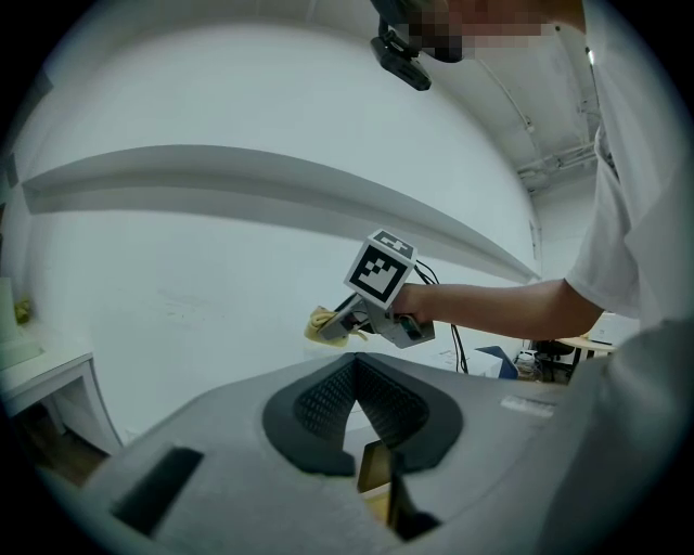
**Question:** How far does the cloth at (319, 323) lie from the point of view of this shot?
**Answer:** approx. 27.0 centimetres

**Question:** Length of the straight line joining pixel (202, 328) and the cloth at (319, 323)?
**Answer:** approx. 47.3 centimetres

**Question:** Does pixel (329, 286) fall at a range of less than 90 centimetres from the camera?
**Answer:** yes

**Question:** what depth is pixel (254, 254) at
**Answer:** approx. 50.0 centimetres

**Question:** Estimate how far from the lens pixel (202, 328) is.
**Answer:** approx. 42.3 centimetres

**Question:** Could you estimate how far pixel (234, 351) is from the camera?
**Answer:** approx. 45.5 centimetres

**Question:** the depth at pixel (257, 235)?
**Answer:** approx. 50.4 centimetres

**Question:** For pixel (490, 211) and pixel (198, 256), how much farther from the camera is the first?
**Answer:** approx. 43.1 centimetres

